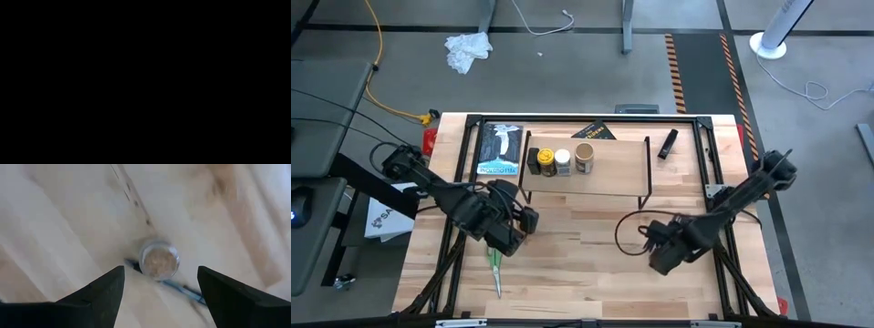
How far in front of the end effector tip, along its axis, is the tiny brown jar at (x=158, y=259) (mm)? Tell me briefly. Looks like 73 millimetres.
